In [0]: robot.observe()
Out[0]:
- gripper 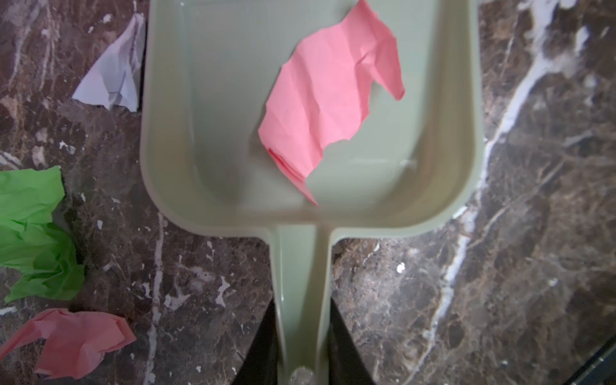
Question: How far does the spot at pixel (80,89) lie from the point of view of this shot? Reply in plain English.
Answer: That's 12.1 centimetres.

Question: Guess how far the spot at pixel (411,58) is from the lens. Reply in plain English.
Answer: The depth is 9.3 centimetres.

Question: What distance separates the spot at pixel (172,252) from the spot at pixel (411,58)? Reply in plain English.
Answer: I'd say 16.6 centimetres.

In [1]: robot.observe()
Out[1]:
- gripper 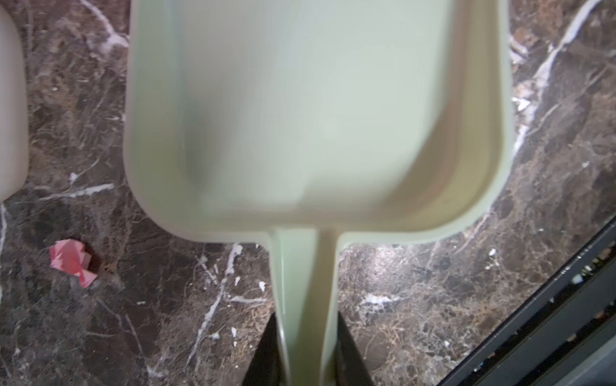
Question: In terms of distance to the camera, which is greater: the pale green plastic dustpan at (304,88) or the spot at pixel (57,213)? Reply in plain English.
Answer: That's the spot at pixel (57,213).

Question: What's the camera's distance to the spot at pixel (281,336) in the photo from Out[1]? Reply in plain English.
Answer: About 7.6 centimetres.

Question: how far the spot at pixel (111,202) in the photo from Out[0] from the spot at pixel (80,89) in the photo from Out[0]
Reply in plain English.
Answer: Best guess: 6.4 centimetres.

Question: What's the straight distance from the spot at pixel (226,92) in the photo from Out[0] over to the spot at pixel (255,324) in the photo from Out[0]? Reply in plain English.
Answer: Approximately 12.8 centimetres.

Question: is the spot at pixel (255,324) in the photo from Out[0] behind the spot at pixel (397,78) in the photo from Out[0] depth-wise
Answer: yes

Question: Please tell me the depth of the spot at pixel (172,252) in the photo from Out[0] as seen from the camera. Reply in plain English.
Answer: Close to 14.0 centimetres.

